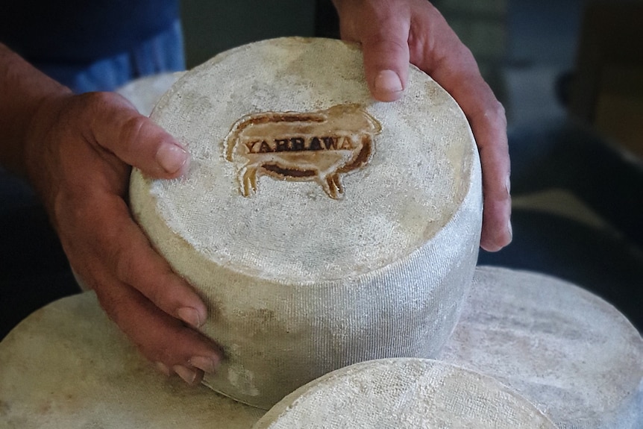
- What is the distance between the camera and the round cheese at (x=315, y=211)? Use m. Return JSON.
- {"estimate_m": 0.66}
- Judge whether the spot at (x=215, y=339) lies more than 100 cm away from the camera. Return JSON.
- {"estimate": false}
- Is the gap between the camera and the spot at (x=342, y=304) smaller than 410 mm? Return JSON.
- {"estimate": false}
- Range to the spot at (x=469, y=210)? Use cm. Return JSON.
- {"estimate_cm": 67}
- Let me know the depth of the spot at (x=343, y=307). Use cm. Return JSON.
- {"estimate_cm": 64}
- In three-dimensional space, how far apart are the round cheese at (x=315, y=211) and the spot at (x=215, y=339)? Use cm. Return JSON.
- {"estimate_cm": 9}
